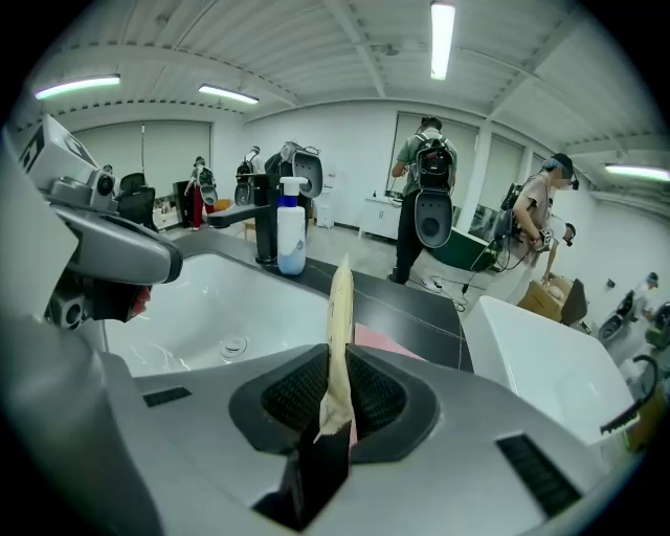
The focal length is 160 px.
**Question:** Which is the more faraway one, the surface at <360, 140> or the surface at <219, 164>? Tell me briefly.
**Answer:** Farther: the surface at <219, 164>

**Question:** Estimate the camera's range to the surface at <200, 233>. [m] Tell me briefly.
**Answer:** 0.5 meters, roughly.

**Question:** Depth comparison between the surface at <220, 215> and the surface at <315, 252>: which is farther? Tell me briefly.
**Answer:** The surface at <315, 252> is further.

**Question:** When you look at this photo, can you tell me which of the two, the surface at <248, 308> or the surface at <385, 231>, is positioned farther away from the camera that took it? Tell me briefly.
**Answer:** The surface at <385, 231> lies farther out.

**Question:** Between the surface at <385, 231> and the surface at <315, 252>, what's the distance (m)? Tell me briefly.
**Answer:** Best guess: 1.4 meters.

